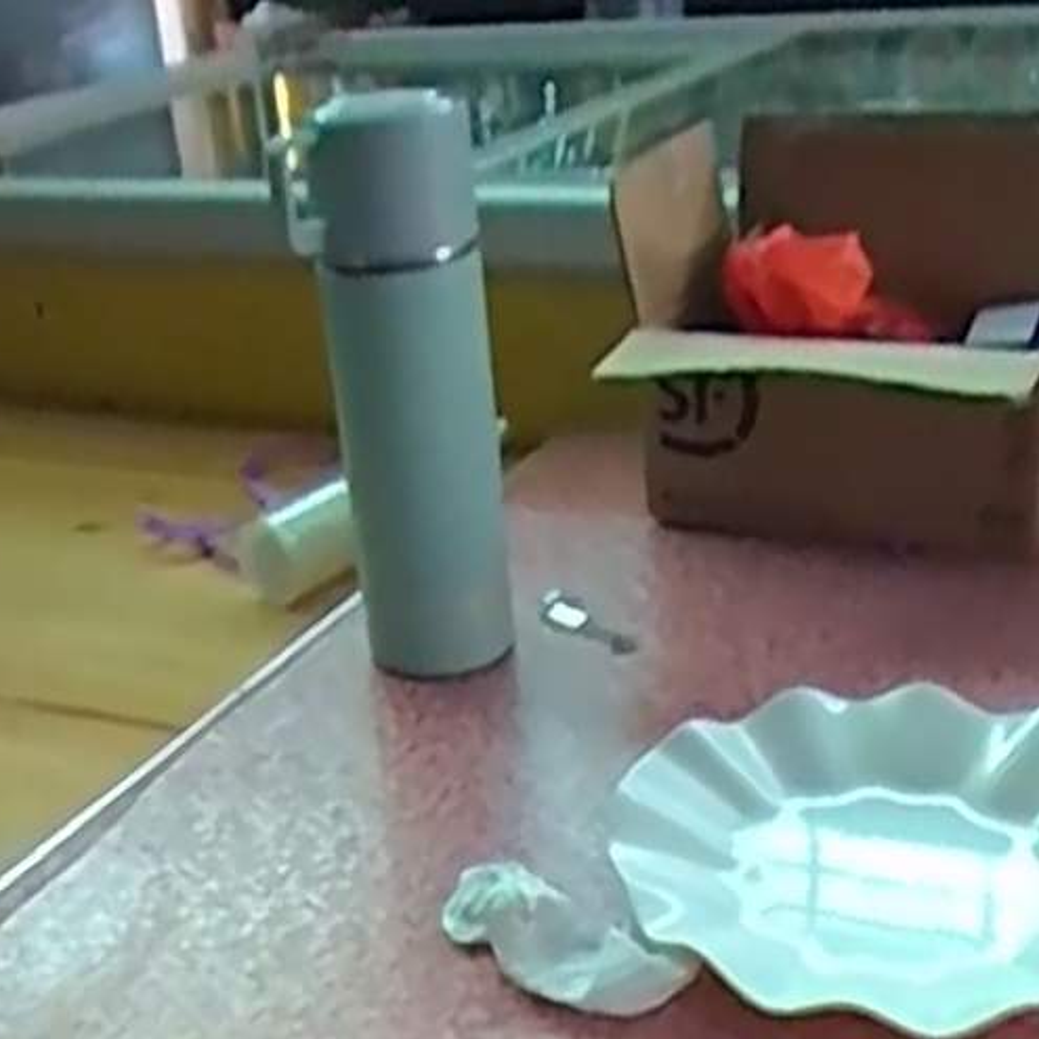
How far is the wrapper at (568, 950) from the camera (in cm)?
51.4
